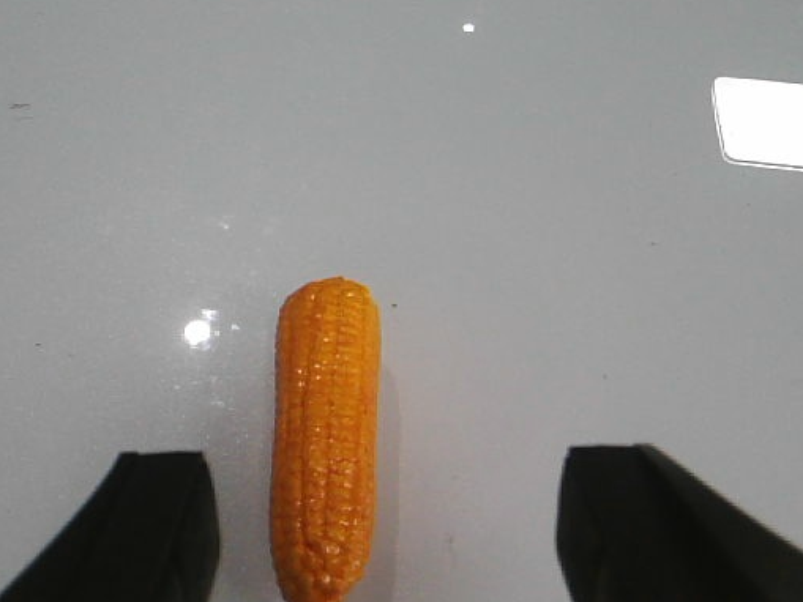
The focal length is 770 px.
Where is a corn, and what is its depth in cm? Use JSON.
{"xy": [322, 505], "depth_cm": 27.5}
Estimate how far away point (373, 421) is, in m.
0.30
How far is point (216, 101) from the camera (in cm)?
44.0
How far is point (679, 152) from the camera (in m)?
0.43
